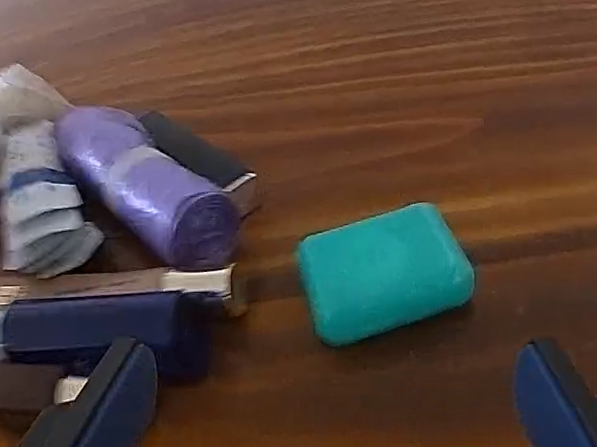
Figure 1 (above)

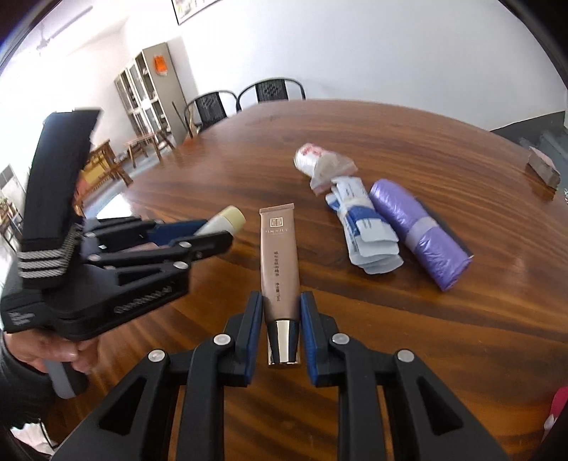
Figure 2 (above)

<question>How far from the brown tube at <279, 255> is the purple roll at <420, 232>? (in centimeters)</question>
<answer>Looks like 9.6cm.</answer>
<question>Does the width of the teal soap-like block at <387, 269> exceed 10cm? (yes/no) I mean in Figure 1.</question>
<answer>No.</answer>
